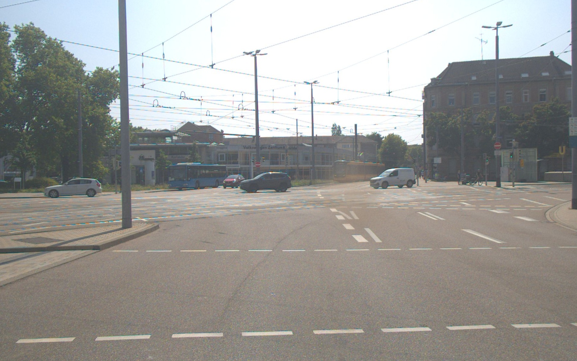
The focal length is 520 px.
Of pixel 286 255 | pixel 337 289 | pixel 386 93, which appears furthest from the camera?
pixel 386 93

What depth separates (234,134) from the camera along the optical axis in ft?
184

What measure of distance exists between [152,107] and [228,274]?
2347 centimetres

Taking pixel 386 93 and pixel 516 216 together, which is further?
pixel 386 93

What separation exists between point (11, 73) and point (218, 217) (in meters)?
50.8

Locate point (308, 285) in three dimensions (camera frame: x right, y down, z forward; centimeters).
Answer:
(29, 142, 744)

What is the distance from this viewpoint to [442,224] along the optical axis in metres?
16.7

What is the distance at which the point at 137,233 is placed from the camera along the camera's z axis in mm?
12938

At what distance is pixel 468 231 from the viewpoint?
14.6m

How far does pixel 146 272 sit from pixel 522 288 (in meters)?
5.60

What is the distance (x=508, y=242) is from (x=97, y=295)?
377 inches

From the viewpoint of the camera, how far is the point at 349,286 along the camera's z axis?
289 inches

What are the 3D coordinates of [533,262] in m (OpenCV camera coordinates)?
(4.46, 1.43, 9.50)

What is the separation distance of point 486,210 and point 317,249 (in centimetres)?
1333

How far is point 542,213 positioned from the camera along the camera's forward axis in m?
20.6

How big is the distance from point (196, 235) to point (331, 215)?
6.84m

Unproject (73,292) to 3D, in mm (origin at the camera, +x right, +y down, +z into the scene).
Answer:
(-2839, 1408, 6929)

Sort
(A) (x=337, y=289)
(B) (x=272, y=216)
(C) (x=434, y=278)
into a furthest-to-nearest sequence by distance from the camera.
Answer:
(B) (x=272, y=216)
(C) (x=434, y=278)
(A) (x=337, y=289)

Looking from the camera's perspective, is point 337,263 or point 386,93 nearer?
point 337,263

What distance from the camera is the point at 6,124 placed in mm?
62748

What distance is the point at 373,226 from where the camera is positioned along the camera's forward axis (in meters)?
16.0

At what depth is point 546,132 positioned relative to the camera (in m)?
76.3

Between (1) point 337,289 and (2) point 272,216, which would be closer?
(1) point 337,289
